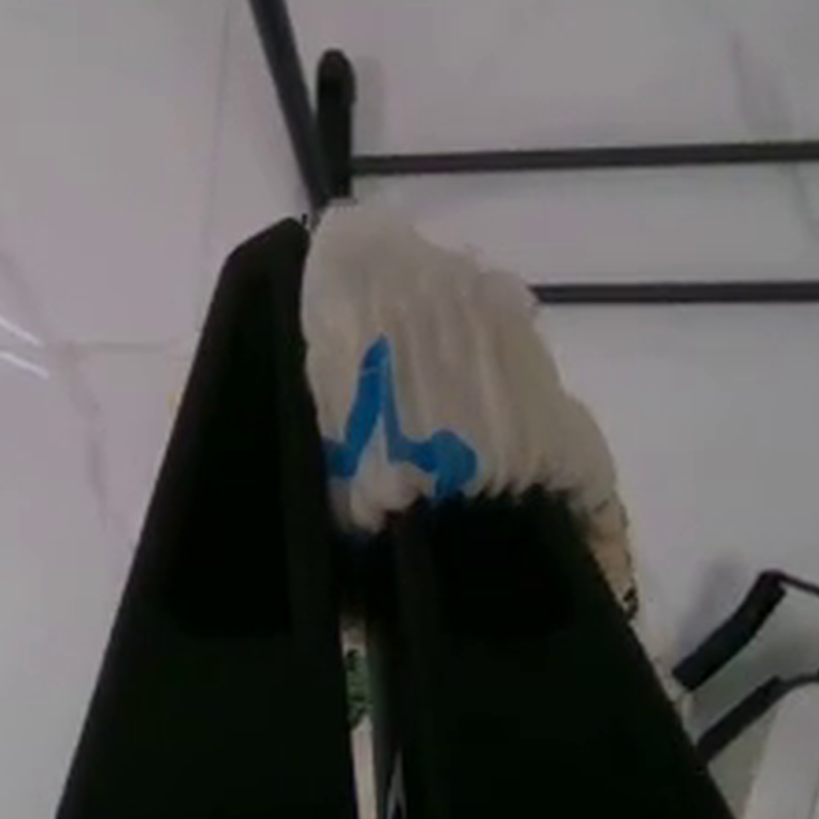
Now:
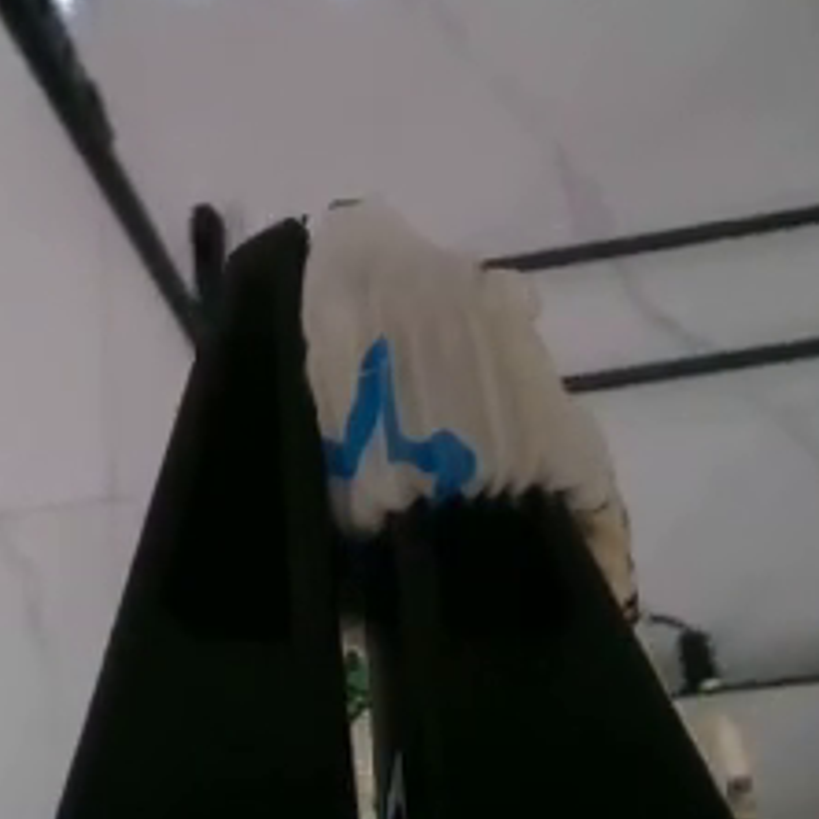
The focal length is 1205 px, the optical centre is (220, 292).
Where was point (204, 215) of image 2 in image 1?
[334, 63]
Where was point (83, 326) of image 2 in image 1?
[187, 157]
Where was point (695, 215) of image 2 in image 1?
out of view
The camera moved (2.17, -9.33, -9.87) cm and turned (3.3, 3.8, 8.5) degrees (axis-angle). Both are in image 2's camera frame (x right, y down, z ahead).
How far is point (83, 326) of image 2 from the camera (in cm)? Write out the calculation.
In image 1: (187, 157)
Lens distortion: small
Without the rotation = (187, 157) rotated by (-3.3, -3.8, -8.5) degrees = (93, 238)
Parallax in y = 238 − 326 = -88 px
Pixels from centre = 238 − 292 = -54 px
Depth = (focal length × move down − pixels from centre × move ahead) ÷ parallax = (1205 × (-9.33) − (-54) × (-9.87)) ÷ (-88) = (-11242.65 − 532.98) ÷ (-88) = -11775.63 ÷ (-88) = 133.8 cm
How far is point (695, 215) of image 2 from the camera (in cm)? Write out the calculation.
In image 1: out of view, so can't triangulate
Estimated depth ≈ 126.0 cm
